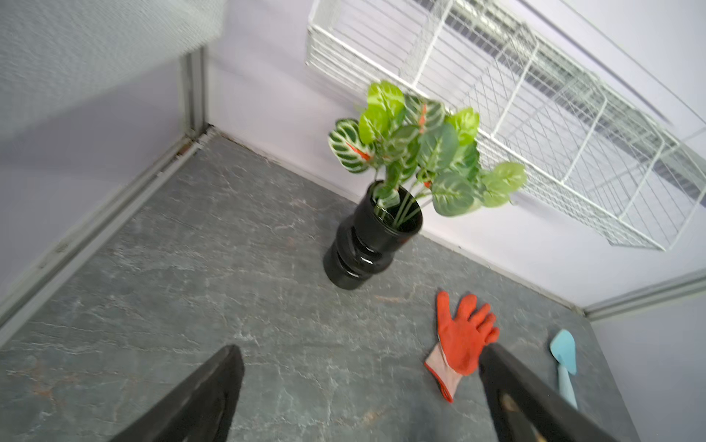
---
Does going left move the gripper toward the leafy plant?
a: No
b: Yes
a
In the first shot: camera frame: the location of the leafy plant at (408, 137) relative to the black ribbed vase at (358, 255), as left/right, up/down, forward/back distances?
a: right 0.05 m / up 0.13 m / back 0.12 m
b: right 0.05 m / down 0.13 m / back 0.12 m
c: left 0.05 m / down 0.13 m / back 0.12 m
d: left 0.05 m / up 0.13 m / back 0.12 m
a
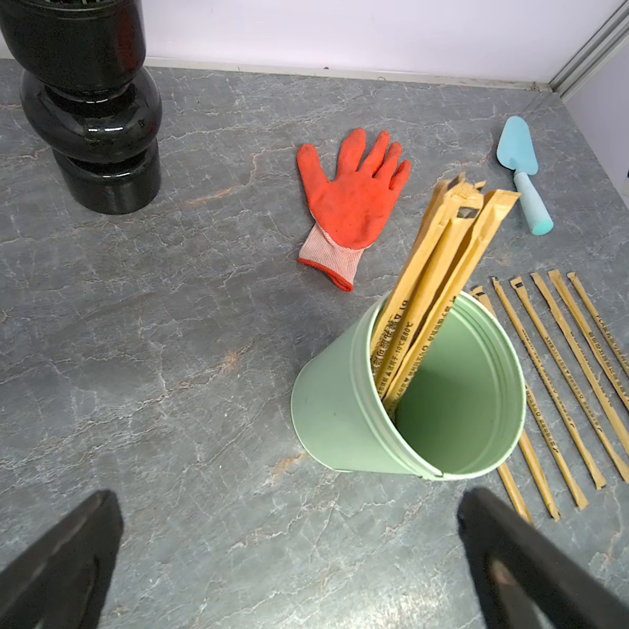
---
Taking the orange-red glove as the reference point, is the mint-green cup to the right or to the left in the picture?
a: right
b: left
a
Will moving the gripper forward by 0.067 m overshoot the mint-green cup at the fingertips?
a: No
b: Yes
a
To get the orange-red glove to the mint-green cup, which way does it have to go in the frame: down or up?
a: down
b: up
a
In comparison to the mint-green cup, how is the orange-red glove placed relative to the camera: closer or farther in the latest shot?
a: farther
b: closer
a
